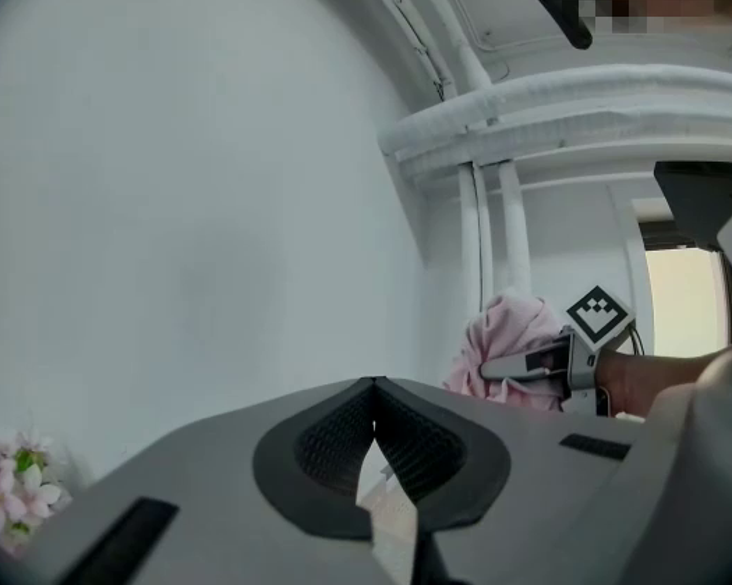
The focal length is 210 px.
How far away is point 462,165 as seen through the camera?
0.90 meters

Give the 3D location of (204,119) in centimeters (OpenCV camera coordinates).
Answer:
(-36.9, -37.9, 31.3)

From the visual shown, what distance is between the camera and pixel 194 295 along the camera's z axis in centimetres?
34.6

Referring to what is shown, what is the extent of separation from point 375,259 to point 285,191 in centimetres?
42.8

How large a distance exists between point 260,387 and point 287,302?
215 millimetres

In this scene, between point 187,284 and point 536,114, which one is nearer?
point 187,284

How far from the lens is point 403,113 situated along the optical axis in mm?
1072

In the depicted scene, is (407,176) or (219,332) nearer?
(219,332)

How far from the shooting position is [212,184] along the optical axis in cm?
35.8

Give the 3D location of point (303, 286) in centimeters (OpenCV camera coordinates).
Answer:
(-16.9, -1.6, 55.5)

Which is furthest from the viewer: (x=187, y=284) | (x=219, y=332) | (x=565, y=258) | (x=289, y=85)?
(x=565, y=258)

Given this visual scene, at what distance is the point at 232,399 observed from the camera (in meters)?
0.40

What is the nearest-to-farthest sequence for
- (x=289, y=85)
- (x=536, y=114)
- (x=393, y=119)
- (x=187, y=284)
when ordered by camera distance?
(x=187, y=284) < (x=289, y=85) < (x=536, y=114) < (x=393, y=119)

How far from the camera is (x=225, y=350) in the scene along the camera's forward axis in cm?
39.2

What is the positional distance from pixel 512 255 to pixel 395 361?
67.4 centimetres

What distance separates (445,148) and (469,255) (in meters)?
0.54

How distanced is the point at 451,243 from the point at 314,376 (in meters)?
1.00

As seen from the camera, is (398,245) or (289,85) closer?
(289,85)

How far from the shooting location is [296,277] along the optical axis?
1.758 ft

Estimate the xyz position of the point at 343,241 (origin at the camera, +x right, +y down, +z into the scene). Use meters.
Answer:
(-0.074, -0.167, 0.677)

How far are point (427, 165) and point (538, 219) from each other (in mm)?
650

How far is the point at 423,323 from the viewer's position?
3.809 ft

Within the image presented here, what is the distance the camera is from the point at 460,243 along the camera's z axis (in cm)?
111.3
